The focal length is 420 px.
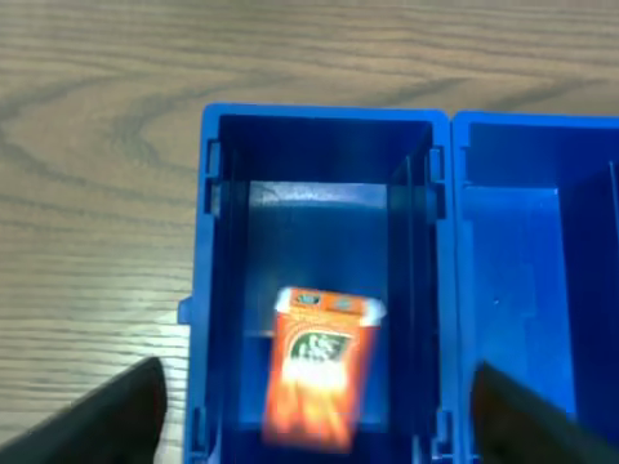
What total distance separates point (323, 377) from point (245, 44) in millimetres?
201

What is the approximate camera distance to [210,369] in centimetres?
15.2

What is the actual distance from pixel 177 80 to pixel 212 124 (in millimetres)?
114

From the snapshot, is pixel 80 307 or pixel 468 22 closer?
pixel 80 307

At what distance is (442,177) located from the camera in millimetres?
161

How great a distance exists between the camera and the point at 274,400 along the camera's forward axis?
181 mm

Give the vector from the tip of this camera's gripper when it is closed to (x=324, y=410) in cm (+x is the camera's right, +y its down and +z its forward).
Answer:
(0.6, 4.1, 8.3)

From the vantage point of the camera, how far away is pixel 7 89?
0.25 metres

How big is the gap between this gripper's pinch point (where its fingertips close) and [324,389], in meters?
0.09

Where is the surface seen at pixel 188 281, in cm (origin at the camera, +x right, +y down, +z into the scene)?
(-6.7, 2.8, 23.3)

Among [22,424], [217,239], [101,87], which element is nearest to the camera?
[217,239]

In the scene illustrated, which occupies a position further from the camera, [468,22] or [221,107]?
[468,22]

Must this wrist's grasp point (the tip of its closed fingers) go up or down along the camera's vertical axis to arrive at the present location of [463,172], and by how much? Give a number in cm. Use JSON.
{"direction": "up", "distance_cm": 5.9}

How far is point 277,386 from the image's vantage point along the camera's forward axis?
0.18 m

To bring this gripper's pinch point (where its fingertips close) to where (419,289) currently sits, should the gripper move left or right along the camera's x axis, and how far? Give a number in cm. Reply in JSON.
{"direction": "right", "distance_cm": 4.7}

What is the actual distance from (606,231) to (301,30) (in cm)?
20.6

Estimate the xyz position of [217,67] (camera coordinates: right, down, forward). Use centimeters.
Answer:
(-5.7, -10.1, 25.6)

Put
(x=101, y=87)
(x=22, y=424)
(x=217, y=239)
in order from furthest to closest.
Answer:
(x=101, y=87) > (x=22, y=424) > (x=217, y=239)

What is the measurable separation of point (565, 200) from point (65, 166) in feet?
0.95

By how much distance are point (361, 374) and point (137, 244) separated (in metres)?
0.14

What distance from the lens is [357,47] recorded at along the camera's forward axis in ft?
0.86

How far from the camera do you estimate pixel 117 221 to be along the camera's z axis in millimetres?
238

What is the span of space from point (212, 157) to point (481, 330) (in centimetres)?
17.1

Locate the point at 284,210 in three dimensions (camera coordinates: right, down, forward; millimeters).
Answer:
(-14, -12, 238)

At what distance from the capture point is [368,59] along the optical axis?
0.26 meters

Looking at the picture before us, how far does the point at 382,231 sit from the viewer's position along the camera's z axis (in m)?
0.24

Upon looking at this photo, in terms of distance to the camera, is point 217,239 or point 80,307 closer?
point 217,239
